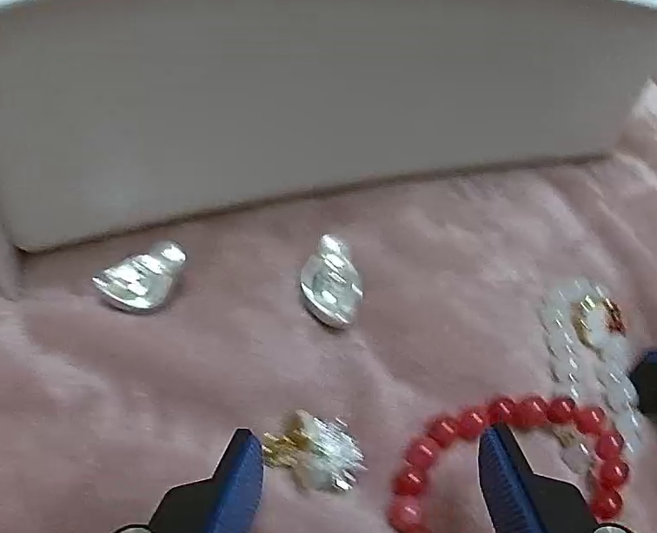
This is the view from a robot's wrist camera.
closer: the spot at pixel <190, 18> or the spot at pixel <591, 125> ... spot at pixel <190, 18>
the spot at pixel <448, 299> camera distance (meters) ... 0.179
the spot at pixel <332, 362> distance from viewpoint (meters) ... 0.160
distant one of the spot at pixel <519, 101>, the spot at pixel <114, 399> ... spot at pixel <519, 101>
